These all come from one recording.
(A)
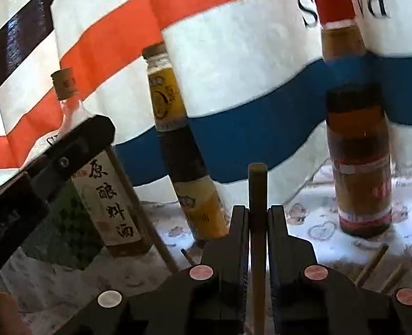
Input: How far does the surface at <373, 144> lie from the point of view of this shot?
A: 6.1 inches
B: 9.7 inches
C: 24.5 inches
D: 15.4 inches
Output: B
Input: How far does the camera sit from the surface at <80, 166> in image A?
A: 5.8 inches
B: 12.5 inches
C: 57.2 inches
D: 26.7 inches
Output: A
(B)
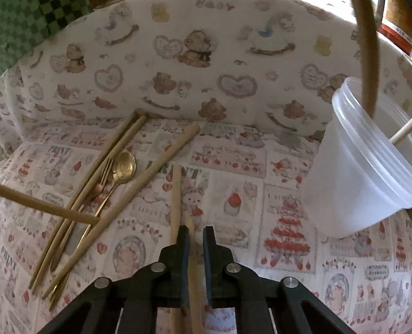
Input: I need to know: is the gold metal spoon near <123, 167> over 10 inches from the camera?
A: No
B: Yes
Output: A
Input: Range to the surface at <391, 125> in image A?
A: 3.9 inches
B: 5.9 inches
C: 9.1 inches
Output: C
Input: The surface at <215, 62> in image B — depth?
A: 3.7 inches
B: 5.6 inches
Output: B
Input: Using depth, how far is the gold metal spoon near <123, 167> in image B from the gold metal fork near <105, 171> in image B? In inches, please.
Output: 0.8 inches
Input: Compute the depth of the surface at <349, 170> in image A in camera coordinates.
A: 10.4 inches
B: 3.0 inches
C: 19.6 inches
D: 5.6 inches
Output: A
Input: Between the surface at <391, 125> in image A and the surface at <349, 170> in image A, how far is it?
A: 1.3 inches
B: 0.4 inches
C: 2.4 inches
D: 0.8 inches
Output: C
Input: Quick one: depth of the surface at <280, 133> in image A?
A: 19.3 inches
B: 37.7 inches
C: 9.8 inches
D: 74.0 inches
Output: C
